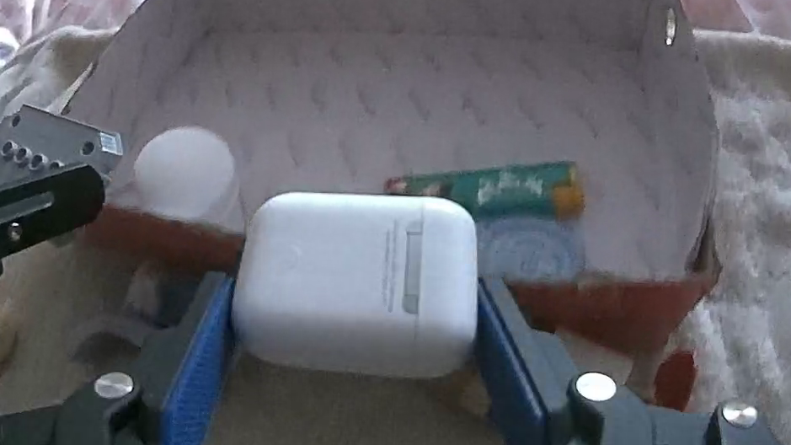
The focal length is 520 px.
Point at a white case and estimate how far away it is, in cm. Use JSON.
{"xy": [368, 285], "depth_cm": 10.4}
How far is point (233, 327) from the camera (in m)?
0.11
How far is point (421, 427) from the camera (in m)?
0.15
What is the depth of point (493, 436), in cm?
14.7
